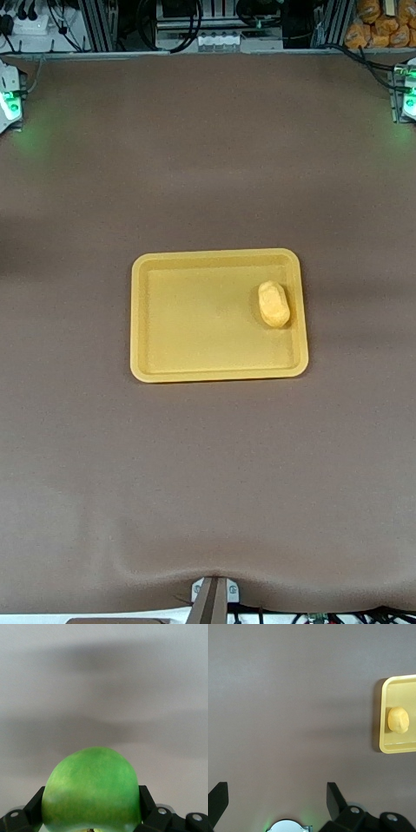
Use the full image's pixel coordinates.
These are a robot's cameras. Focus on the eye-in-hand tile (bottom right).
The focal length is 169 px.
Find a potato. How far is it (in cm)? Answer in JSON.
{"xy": [397, 720], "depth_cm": 54.5}
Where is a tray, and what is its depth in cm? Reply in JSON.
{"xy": [404, 747], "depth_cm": 59.3}
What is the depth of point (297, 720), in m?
0.589
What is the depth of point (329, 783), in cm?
14.6
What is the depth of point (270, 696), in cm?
57.1
